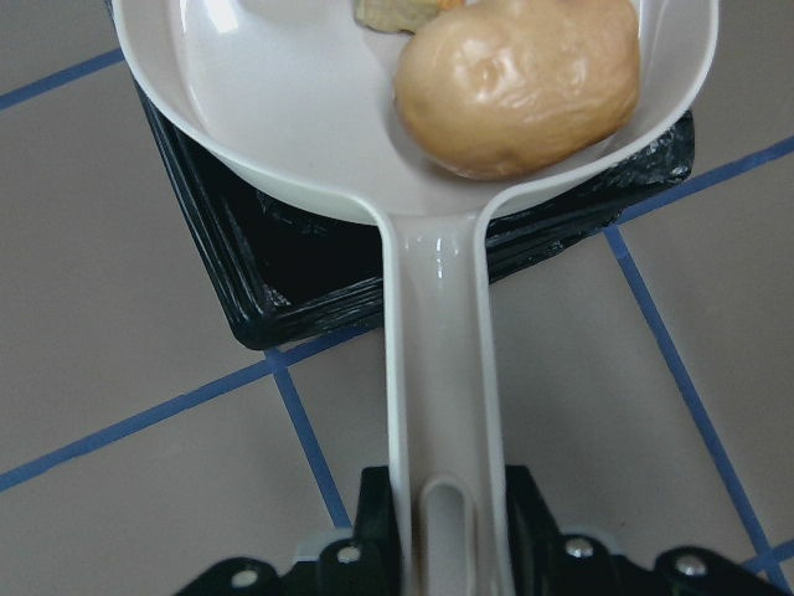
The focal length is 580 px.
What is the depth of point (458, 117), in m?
0.204
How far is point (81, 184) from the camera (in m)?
0.380
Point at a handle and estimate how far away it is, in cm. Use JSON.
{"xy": [444, 428], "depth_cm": 15.4}
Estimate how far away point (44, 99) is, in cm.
38.6
